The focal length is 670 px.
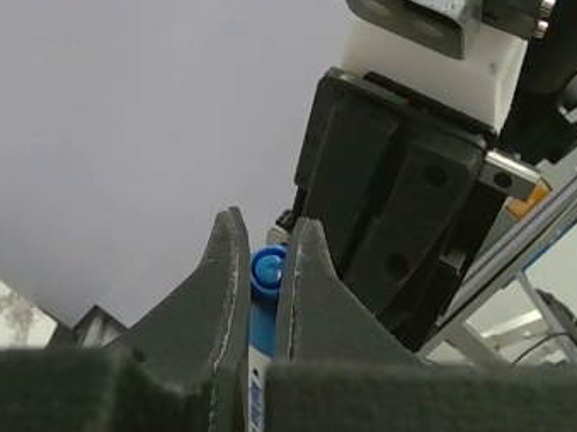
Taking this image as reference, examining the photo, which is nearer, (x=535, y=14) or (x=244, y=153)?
(x=535, y=14)

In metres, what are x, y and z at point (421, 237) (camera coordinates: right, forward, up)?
(0.042, 0.211, -0.006)

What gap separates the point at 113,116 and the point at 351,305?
673 millimetres

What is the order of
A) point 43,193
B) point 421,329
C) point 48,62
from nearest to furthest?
1. point 421,329
2. point 48,62
3. point 43,193

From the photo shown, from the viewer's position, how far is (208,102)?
0.736 metres

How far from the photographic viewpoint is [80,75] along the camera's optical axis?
708mm

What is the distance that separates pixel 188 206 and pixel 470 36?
609 millimetres

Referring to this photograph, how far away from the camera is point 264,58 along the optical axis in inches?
28.61

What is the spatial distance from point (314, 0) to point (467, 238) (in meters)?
0.530

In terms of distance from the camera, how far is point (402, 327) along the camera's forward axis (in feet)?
0.824

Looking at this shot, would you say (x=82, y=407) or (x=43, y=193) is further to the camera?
(x=43, y=193)

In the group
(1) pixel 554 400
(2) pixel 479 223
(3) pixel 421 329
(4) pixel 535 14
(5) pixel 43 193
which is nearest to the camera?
(1) pixel 554 400

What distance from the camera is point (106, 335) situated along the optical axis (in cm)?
78.7

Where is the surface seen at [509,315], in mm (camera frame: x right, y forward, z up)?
(348, 1054, -155)

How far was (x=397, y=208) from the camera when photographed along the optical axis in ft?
0.692

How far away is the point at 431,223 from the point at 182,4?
559mm

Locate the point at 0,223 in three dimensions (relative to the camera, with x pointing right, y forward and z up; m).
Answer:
(-0.320, 0.753, -0.008)

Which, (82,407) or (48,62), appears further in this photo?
(48,62)

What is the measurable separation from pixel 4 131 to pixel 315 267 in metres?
0.688

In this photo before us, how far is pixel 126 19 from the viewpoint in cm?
69.3

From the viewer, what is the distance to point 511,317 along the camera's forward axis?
105.5 cm

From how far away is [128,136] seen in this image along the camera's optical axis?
738 mm

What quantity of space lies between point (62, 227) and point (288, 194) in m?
0.260
